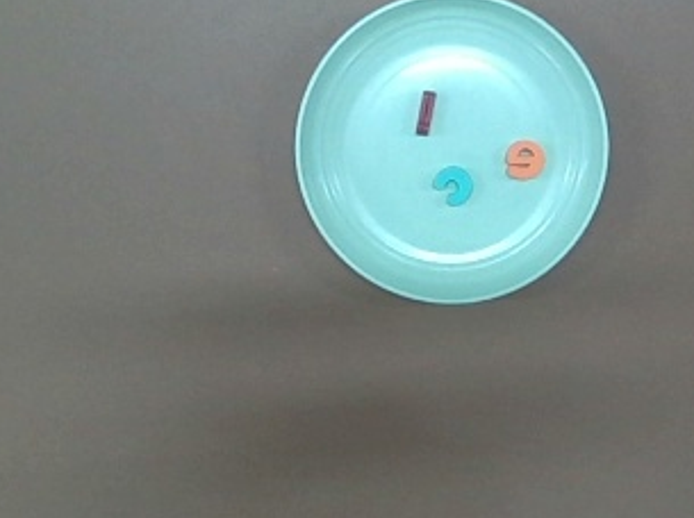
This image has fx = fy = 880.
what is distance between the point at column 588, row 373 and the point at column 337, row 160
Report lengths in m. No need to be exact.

approx 0.23 meters

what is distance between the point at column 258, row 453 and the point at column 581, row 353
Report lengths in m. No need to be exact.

approx 0.23 meters

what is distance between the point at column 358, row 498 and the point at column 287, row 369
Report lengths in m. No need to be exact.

approx 0.11 meters

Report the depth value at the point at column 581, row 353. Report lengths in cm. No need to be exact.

Its depth is about 60 centimeters.

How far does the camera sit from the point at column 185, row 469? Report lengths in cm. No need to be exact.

The depth is 63 centimeters.

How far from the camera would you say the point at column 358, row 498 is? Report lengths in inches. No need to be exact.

The point at column 358, row 498 sits about 25 inches away.

